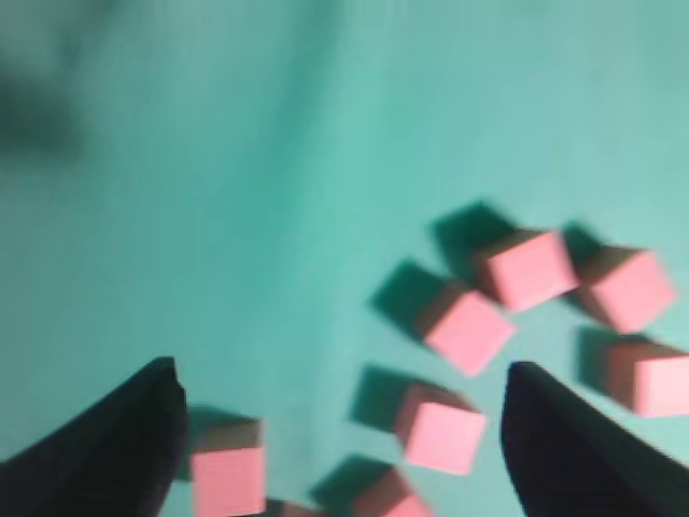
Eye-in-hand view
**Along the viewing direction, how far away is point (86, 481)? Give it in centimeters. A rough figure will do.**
7 cm

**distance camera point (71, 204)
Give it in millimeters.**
241 mm

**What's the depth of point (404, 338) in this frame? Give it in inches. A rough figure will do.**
11 in

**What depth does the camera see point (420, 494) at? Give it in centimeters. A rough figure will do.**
28 cm

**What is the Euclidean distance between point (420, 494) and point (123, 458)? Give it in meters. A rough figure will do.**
0.23 m

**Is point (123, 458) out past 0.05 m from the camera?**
Yes

